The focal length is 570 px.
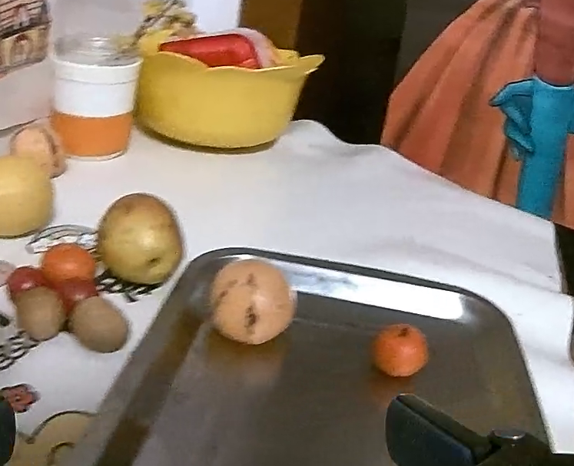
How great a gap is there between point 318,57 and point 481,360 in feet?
1.32

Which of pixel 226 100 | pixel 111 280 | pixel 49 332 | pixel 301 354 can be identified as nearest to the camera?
pixel 49 332

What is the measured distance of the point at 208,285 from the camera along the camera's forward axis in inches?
13.24

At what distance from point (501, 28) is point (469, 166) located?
0.23 meters

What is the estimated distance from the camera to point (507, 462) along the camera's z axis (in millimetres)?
80

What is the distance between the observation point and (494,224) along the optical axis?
54.7 cm

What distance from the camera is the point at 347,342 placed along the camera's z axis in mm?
319

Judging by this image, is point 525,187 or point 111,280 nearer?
point 111,280

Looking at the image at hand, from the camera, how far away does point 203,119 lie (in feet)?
1.77

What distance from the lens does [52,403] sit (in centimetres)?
23.1

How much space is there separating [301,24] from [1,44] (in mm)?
387

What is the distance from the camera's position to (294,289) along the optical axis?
358 millimetres

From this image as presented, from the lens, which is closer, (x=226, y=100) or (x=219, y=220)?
(x=219, y=220)

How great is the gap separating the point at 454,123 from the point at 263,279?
0.67 metres

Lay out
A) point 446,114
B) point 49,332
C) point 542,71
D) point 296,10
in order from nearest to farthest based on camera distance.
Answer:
point 49,332, point 296,10, point 542,71, point 446,114

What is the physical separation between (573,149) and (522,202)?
0.401 ft

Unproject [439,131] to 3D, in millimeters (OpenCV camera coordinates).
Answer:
(244, -160, 884)

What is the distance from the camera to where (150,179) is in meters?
0.49

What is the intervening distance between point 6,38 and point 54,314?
278 millimetres

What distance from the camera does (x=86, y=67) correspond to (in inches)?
18.01

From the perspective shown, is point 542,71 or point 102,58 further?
point 542,71

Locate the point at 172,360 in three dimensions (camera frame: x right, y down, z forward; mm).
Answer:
(-55, 62, 271)

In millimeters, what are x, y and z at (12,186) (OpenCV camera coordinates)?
(-171, -31, 331)
